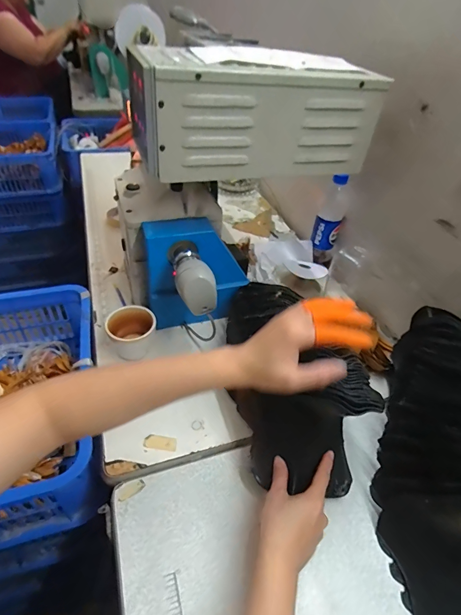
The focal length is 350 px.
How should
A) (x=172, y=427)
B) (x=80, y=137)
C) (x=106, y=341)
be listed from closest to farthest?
(x=172, y=427)
(x=106, y=341)
(x=80, y=137)

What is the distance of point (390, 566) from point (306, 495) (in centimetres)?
13.3

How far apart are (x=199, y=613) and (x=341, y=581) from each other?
0.528ft

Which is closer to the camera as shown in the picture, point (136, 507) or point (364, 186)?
point (136, 507)

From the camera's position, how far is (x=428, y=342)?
0.498 meters

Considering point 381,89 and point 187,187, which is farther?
point 187,187

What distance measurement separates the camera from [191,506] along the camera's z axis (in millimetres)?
441

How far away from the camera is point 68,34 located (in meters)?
1.602

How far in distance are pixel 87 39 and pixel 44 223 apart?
2.916 ft

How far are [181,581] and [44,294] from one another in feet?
1.864

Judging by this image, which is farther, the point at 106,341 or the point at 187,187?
the point at 106,341

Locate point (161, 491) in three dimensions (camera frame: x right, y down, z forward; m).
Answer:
(-0.089, 0.235, 0.451)

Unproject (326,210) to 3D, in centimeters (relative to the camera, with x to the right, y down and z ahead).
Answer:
(20.8, -20.9, 76.0)

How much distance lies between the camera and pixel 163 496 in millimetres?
446

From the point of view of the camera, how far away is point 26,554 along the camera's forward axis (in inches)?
23.65

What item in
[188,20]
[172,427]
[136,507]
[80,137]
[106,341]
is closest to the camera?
[136,507]

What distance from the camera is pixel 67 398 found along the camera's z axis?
1.167 feet

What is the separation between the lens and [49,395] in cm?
35.1

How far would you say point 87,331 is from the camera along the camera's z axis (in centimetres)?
65.5

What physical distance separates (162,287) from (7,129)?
1373 millimetres

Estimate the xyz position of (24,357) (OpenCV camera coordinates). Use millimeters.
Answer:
(-444, 109, 757)

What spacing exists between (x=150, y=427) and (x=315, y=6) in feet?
3.135

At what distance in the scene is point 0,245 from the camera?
1399 mm
